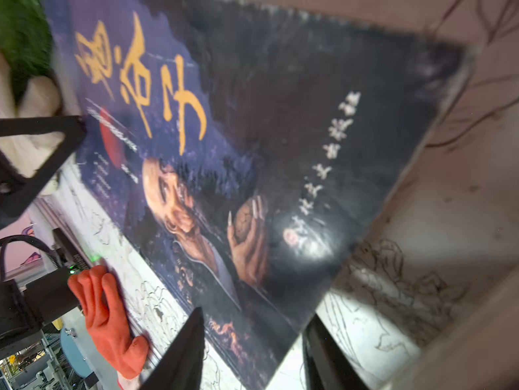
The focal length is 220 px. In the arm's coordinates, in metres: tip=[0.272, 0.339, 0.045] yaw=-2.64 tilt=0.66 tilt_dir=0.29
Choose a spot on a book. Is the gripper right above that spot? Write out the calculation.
Book: at (248, 154)
Spot straight below the gripper: (256, 310)
Error right in the image ≈ 0.000 m
Error up in the image ≈ 0.066 m
Image right, in the arm's axes = (cos(yaw), sin(yaw)) = (cos(-2.64), sin(-2.64)) = (-0.877, -0.481)
Image up, in the arm's axes = (-sin(yaw), cos(yaw)) = (0.481, -0.877)
Move = error right × image right + error up × image up = 0.000 × (-0.877, -0.481) + 0.066 × (0.481, -0.877) = (0.032, -0.058) m
New position = tip + move = (0.272, 0.339) + (0.032, -0.058) = (0.304, 0.281) m
Distance to move = √(0.032² + (-0.058)²) = 0.066 m
Lined up (within 0.02 m)? 0.066 ≥ 0.02, so no
